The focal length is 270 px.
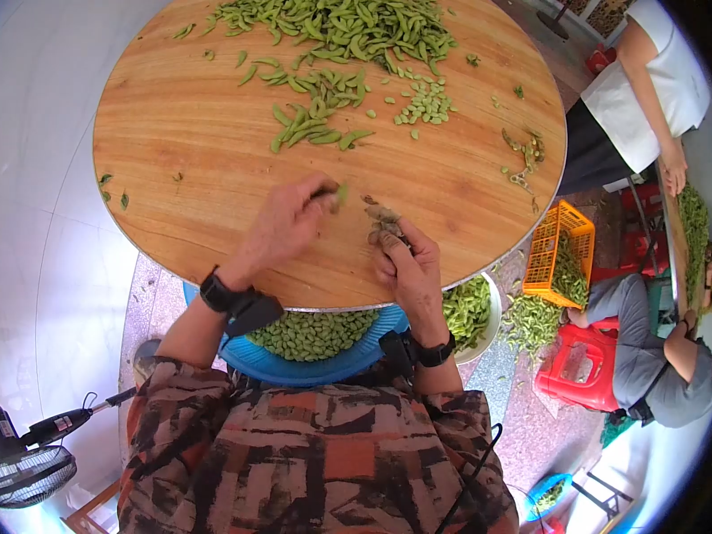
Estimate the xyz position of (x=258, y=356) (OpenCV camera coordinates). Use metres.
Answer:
(-0.161, 0.152, 0.420)

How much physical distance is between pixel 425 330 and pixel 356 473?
18.8cm

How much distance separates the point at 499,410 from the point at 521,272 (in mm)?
712

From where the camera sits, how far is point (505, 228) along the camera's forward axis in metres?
0.383

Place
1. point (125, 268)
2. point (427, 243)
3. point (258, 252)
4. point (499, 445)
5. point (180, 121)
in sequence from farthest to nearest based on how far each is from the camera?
point (499, 445)
point (125, 268)
point (180, 121)
point (427, 243)
point (258, 252)

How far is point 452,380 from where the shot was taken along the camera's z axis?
1.190 feet

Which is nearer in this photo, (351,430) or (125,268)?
(351,430)

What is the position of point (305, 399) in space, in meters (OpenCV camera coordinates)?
(-0.059, 0.166, 0.309)

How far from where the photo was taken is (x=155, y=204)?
1.132 ft

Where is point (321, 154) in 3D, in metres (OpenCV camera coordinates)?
(-0.048, -0.163, 0.370)

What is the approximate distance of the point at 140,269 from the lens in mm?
1043

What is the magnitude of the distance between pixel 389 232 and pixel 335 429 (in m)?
0.233

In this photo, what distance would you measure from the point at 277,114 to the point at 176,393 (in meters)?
0.419

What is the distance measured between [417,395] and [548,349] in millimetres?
1265

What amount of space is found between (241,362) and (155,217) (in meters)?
0.272

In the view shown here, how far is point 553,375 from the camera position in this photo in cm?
106.7

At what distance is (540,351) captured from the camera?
115.5 cm

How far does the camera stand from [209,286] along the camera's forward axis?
257 millimetres

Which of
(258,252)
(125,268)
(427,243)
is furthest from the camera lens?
(125,268)

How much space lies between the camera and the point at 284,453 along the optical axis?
22.3 cm

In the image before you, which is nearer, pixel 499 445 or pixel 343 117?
pixel 343 117

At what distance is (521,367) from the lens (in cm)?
113.6

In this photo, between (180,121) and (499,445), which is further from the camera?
(499,445)
